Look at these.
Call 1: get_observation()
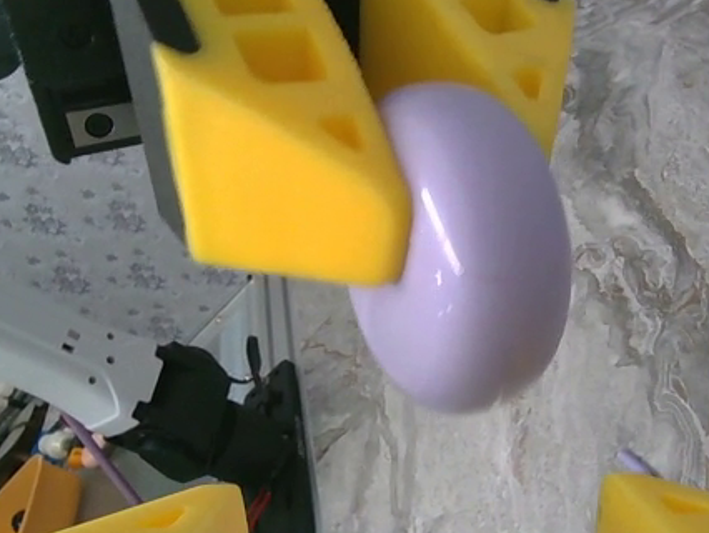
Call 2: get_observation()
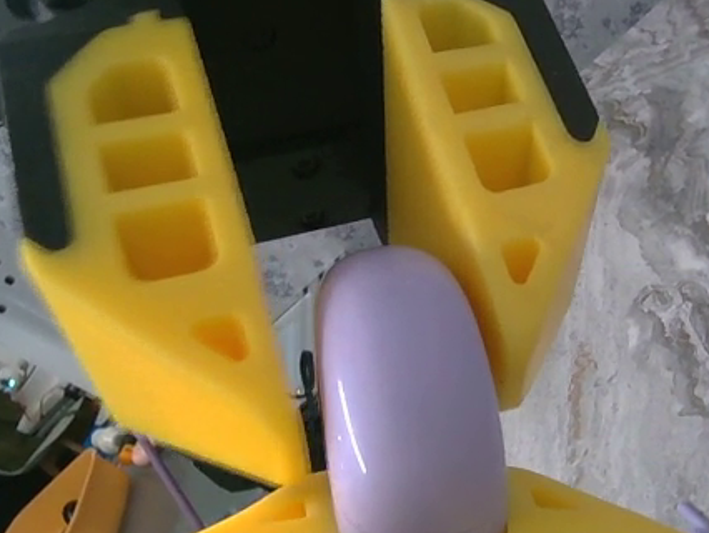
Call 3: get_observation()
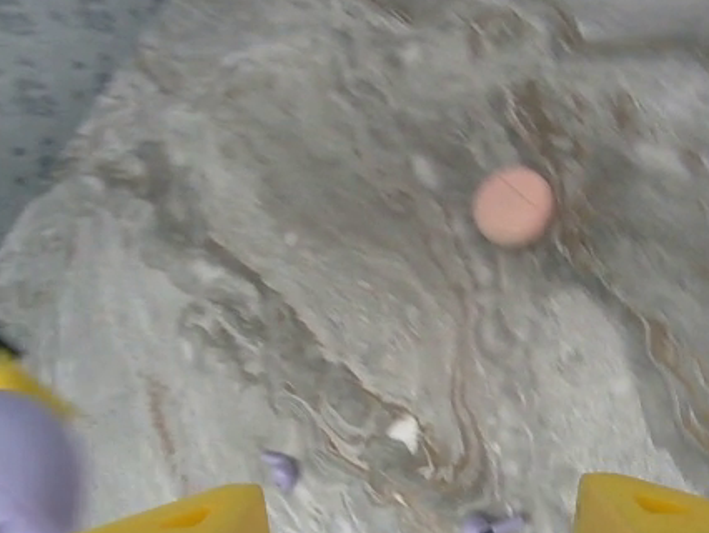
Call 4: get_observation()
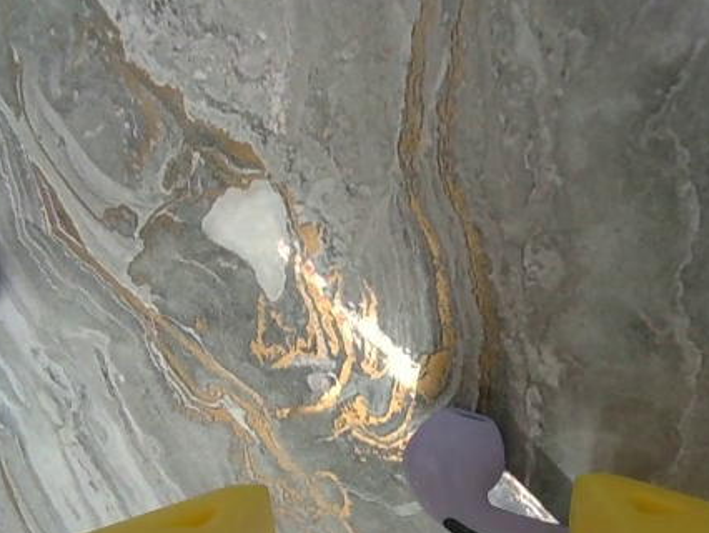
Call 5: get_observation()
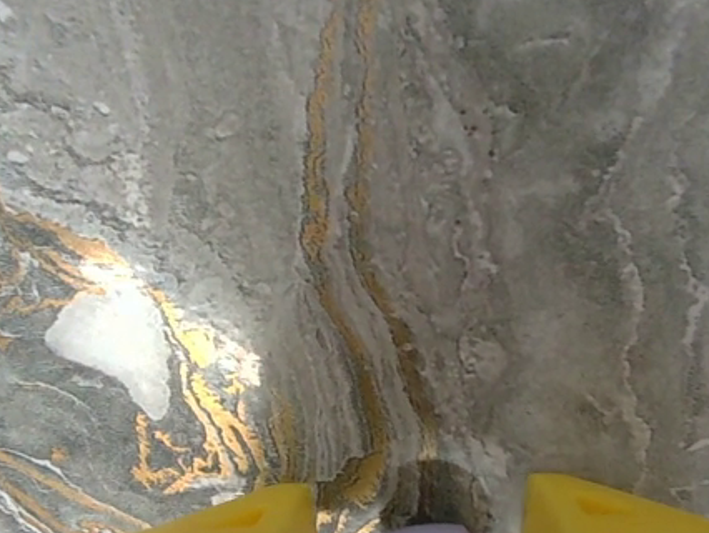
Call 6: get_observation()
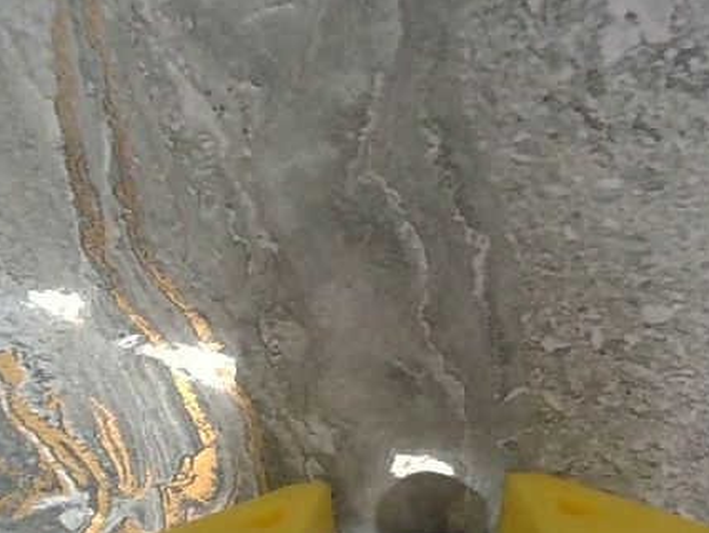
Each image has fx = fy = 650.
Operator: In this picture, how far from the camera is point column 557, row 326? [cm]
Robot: About 8.2 cm.
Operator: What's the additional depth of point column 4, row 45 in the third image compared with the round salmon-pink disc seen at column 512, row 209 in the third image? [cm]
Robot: About 31.8 cm.
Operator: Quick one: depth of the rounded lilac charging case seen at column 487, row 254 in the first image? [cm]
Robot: About 7.7 cm.
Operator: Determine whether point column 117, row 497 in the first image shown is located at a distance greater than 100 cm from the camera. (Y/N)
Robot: N.
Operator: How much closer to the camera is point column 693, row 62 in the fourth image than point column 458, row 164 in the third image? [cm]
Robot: 36.0 cm.
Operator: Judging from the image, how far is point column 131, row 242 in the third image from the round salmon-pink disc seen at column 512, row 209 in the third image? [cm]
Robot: About 36.3 cm.
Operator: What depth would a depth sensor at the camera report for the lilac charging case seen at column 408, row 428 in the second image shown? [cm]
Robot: About 6.6 cm.
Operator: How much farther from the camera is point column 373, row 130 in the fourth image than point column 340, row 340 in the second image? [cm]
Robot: 3.1 cm.
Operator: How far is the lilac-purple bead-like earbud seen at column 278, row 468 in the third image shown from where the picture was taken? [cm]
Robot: About 40.8 cm.
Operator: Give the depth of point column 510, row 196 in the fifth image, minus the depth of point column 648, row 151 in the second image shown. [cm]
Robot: -41.9 cm.
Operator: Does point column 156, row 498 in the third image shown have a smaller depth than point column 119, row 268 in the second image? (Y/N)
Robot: N.
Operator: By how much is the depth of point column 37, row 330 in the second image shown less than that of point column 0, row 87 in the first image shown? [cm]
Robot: 21.2 cm.
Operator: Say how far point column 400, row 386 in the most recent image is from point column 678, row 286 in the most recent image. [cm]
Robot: About 3.8 cm.
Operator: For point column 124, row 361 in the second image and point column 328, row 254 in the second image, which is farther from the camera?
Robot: Point column 328, row 254 in the second image.
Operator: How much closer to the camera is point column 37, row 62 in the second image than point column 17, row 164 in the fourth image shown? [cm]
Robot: 6.1 cm.
